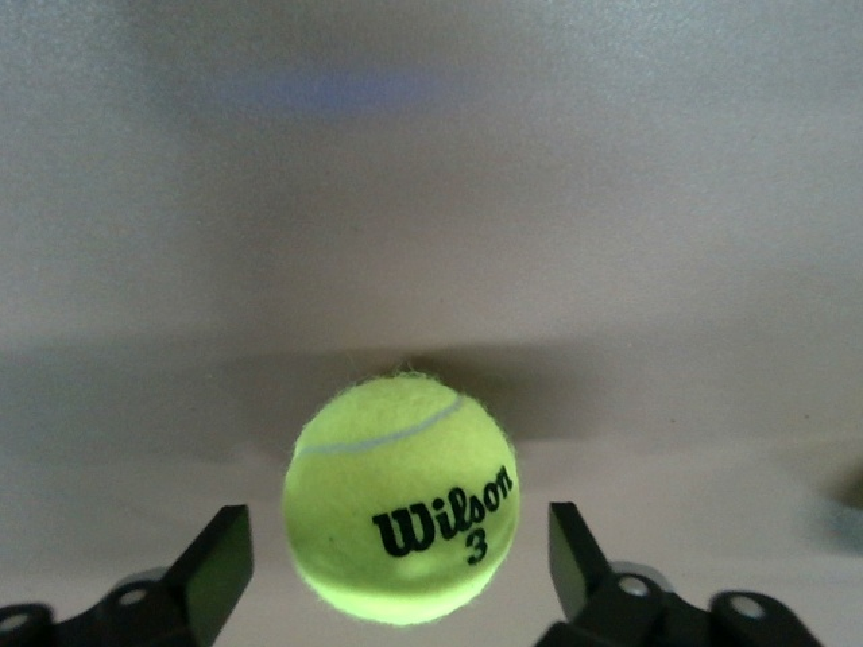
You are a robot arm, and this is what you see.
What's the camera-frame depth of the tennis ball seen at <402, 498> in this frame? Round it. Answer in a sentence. I'd estimate 12 centimeters.
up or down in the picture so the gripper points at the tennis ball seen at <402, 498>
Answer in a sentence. Go up to aim at the tennis ball seen at <402, 498>.
